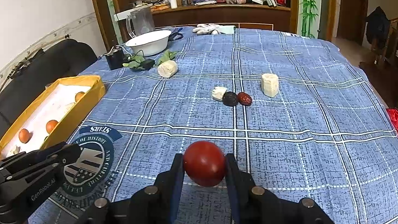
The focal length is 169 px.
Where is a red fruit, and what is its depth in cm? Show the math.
Location: (204, 163)
Opposite edges: (183, 163), (225, 163)
Apparent size = 225 - 183 = 42 px
Real size: about 2.5 cm
Depth = focal length * real size / apparent size = 169 * 2.5 / 42 = 10.1 cm
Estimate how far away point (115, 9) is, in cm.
90.1
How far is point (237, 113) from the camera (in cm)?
23.7
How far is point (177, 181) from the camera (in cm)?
8.1
